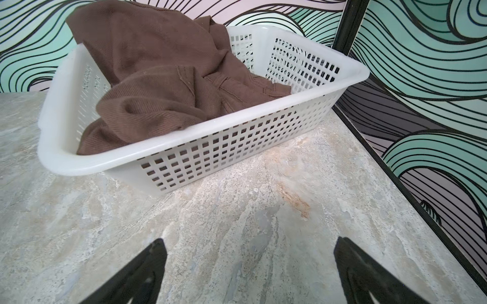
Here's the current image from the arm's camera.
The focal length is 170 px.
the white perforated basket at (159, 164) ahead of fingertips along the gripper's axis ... 7.1 centimeters
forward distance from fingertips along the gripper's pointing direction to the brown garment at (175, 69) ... 14.1 centimeters
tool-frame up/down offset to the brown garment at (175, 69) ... 7.9 centimeters up
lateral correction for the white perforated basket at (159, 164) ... left
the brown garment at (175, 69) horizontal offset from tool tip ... 8.0 centimeters left
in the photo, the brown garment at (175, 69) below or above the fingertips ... above
